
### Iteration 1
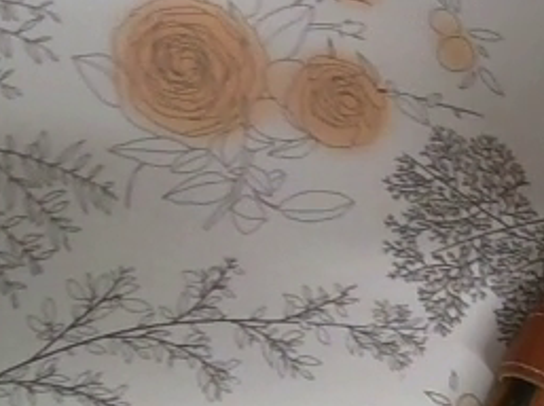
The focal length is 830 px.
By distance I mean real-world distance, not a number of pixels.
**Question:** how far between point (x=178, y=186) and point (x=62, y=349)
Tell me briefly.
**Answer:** Roughly 1.9 in.


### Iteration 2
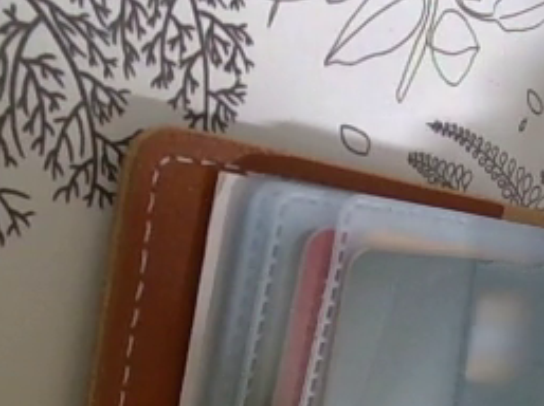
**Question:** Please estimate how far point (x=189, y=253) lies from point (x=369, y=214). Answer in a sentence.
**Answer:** I get 0.8 in.

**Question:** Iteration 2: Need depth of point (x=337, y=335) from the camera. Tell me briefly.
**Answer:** Somewhere near 3.6 in.

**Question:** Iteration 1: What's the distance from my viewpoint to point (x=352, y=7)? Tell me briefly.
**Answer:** 9.3 in or so.

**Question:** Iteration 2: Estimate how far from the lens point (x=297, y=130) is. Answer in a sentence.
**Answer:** I'd say 3.9 in.

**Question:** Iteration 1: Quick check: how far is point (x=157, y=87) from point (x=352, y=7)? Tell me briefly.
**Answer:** Estimated: 2.5 in.

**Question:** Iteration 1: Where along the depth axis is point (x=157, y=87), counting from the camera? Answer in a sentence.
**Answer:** That's 8.4 in.

